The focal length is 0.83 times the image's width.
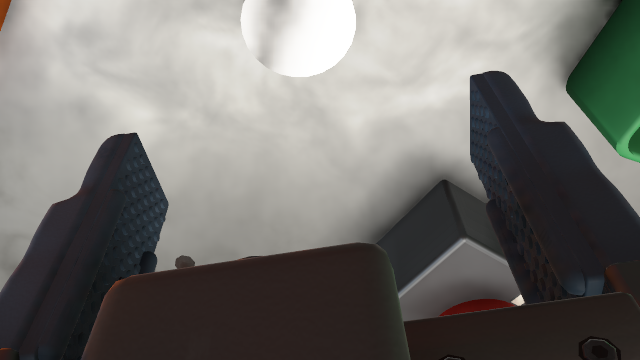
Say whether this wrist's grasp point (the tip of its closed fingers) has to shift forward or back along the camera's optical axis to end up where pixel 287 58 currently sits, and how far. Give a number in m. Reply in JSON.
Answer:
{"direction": "forward", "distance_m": 0.093}

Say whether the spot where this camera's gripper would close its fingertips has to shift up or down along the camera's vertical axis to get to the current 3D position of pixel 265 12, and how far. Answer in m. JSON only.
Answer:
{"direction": "up", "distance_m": 0.064}

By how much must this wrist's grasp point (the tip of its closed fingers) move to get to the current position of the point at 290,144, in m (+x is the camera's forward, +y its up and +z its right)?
(0.184, 0.012, -0.015)

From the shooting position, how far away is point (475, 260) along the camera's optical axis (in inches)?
12.82

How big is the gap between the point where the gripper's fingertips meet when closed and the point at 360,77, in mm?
167

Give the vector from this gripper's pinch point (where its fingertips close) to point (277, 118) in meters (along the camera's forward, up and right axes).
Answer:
(0.172, 0.027, -0.023)

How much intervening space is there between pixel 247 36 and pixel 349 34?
47 mm

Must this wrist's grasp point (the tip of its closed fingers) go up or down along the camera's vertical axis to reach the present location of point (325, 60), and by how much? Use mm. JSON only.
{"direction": "up", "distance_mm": 46}

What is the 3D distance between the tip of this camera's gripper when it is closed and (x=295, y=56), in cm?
10.4

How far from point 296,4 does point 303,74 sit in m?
0.03

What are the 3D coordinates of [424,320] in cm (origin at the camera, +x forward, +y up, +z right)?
(7.3, -1.9, 1.4)

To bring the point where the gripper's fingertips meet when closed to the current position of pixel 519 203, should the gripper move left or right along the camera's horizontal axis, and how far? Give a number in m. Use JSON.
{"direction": "right", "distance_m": 0.044}

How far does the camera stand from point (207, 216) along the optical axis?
37.6 centimetres

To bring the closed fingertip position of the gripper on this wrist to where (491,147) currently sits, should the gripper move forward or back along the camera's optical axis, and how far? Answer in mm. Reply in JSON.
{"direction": "back", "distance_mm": 35}

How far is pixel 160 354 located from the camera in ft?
0.16

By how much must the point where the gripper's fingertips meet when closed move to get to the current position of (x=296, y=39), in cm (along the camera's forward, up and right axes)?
(8.7, 5.4, -0.7)

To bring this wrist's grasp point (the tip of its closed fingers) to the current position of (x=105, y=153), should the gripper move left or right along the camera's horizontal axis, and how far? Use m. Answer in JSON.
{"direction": "left", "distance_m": 0.055}

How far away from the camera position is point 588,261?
0.291ft

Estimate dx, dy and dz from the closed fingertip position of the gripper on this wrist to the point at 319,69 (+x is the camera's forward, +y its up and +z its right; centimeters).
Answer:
(9.7, 4.2, 0.3)

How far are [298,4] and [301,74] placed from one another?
0.111 feet
